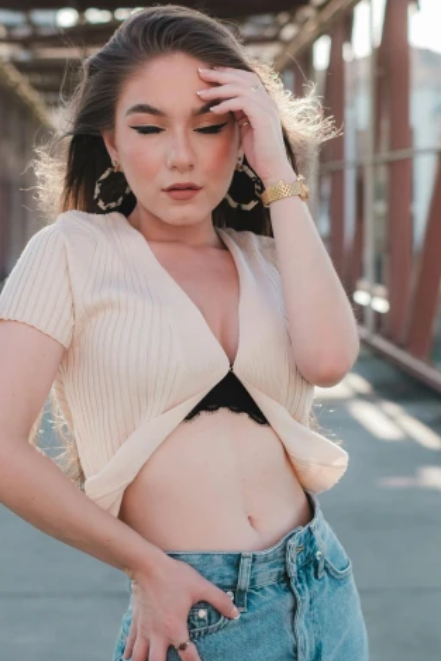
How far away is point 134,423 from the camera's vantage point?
1525 millimetres

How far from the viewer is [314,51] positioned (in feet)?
54.5

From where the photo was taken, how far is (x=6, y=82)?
73.0 ft

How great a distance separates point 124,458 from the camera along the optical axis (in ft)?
4.93

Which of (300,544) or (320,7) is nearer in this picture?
(300,544)

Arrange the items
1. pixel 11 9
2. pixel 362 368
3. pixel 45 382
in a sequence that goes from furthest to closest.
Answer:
pixel 11 9 > pixel 362 368 > pixel 45 382

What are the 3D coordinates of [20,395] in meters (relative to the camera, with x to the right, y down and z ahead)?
(-0.22, 0.07, 1.39)

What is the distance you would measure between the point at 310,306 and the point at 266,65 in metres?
0.41

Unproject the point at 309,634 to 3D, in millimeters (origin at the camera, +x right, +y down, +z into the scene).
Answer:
(109, 372, 1515)

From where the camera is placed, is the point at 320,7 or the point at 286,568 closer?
the point at 286,568

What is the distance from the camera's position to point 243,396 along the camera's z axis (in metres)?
1.56

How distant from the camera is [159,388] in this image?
4.91 feet

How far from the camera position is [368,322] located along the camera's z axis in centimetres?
1275

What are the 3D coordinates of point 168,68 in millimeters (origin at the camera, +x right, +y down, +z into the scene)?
(-65, -326, 1547)

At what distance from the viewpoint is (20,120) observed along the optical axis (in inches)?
1074

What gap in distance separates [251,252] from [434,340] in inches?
359

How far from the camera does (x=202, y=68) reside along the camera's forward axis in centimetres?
155

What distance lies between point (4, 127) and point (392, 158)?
14539 mm

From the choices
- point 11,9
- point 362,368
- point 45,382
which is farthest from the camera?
point 11,9

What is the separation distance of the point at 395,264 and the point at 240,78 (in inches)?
409

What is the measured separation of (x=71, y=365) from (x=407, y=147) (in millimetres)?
10080

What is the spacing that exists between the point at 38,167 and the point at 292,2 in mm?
12547

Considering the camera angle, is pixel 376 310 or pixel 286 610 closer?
pixel 286 610
